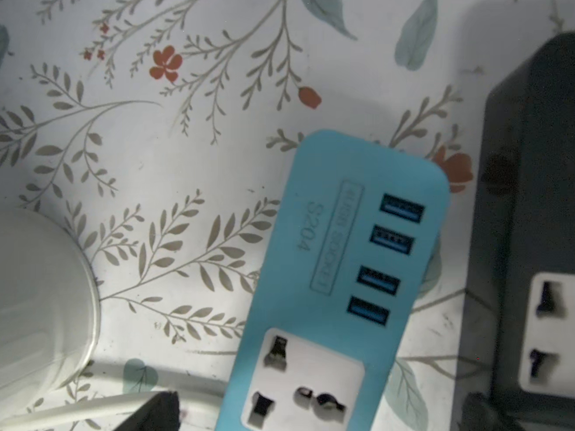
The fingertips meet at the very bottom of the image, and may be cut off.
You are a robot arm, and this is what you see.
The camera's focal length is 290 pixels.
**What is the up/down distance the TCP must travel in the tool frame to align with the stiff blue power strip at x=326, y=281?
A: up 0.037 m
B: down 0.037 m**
A

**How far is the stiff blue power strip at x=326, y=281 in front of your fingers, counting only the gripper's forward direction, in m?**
0.014 m.

